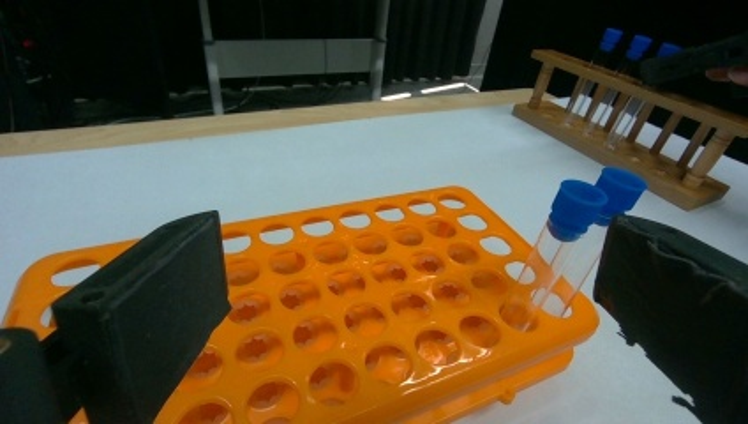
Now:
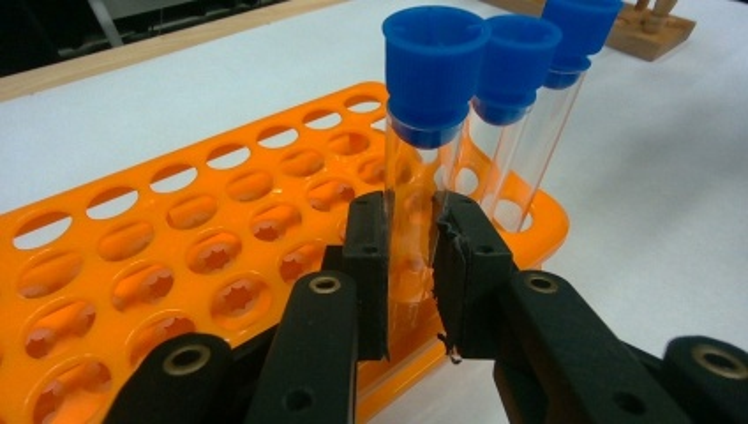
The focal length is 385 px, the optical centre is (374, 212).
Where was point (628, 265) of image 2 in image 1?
[646, 373]
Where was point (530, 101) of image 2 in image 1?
[583, 231]
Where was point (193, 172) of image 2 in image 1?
[329, 225]
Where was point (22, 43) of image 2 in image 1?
[146, 84]
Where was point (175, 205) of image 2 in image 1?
[318, 245]
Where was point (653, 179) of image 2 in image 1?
hidden
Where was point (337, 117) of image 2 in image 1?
[432, 207]
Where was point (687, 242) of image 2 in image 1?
hidden
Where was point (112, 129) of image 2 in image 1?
[246, 177]
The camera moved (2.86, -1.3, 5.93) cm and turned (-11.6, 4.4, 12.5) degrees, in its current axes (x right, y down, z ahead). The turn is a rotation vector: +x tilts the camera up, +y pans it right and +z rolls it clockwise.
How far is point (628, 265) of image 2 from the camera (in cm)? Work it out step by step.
Same point in image 1: (646, 373)
Lens distortion: small
Without the rotation = (646, 373) rotated by (11.6, -4.4, -12.5) degrees = (611, 230)
Disparity in y = 230 − 265 = -35 px
Pixels from centre = 230 − 212 = 18 px
Depth = (focal length × move down − pixels from centre × move ahead) / disparity = (385 × (-1.3) − 18 × 5.93) / (-35) = (-500.5 − 106.74) / (-35) = -607.24 / (-35) = 17.3 cm
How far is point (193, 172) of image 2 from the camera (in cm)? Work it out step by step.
Same point in image 1: (329, 225)
Lens distortion: small
Without the rotation = (329, 225) rotated by (11.6, -4.4, -12.5) degrees = (294, 160)
Disparity in x = 294 − 193 = 101 px
Pixels from centre = 294 − 374 = -80 px
Depth = (focal length × move right − pixels from centre × move ahead) / disparity = (385 × 2.86 − (-80) × 5.93) / 101 = (1101.1 − (-474.4)) / 101 = 1575.5 / 101 = 15.6 cm
